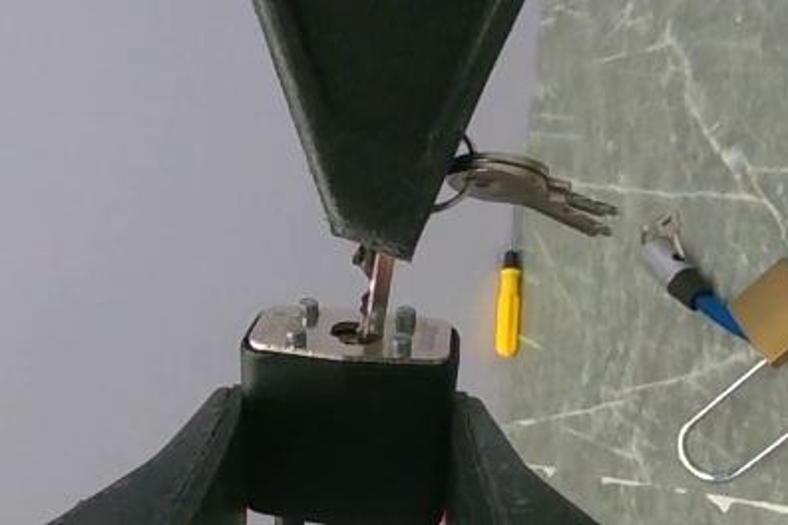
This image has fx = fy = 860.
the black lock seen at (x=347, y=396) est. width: 1.3 inches
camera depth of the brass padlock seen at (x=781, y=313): 20.0 inches
